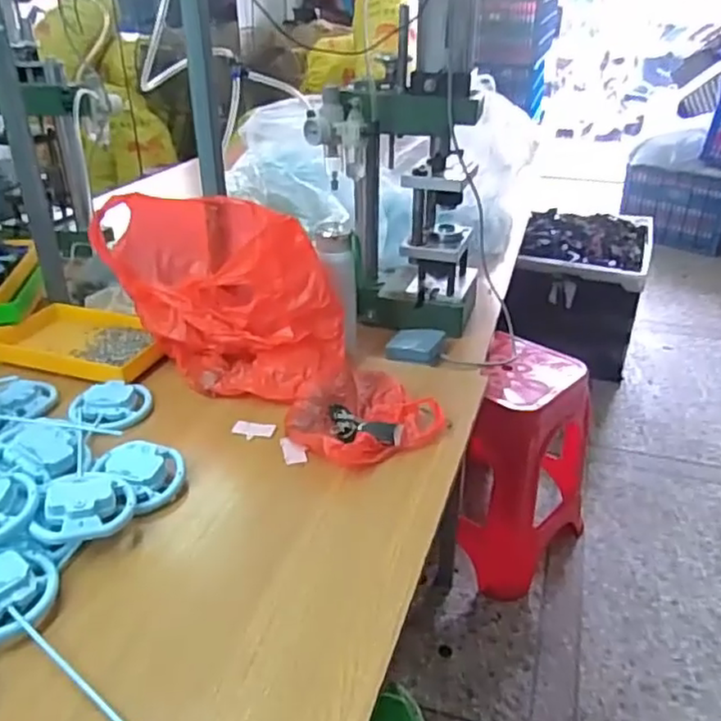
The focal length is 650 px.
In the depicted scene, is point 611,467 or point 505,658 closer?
point 505,658

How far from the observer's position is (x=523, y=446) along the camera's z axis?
148.2cm

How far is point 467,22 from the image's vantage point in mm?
971

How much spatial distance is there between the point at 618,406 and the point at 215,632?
223.8cm

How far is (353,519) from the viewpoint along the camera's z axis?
27.74 inches

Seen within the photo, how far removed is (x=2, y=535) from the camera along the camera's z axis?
61.9 cm

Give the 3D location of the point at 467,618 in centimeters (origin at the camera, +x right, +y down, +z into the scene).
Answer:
(25.6, 61.6, 155.0)

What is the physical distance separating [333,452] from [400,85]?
0.646 meters

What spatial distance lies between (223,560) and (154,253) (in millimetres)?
563

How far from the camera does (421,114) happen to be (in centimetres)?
103.8

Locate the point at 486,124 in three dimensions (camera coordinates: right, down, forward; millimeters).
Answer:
(282, -529, 1451)

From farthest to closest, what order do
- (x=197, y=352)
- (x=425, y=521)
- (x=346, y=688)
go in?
(x=197, y=352) → (x=425, y=521) → (x=346, y=688)

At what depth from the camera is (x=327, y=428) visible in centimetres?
82.4

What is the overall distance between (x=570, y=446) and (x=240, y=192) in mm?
1158

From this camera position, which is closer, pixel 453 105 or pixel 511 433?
pixel 453 105

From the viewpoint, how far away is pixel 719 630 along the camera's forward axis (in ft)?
5.183

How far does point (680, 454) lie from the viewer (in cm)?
222.7

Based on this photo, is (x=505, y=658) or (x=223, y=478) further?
(x=505, y=658)

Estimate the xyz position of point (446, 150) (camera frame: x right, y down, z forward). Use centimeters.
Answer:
(14.5, -35.4, 109.0)

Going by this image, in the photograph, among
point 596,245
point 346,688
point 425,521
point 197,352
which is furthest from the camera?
point 596,245

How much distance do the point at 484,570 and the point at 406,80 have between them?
1121 mm

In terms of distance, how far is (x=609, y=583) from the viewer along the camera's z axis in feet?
5.536

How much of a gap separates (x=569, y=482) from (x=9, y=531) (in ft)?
4.961
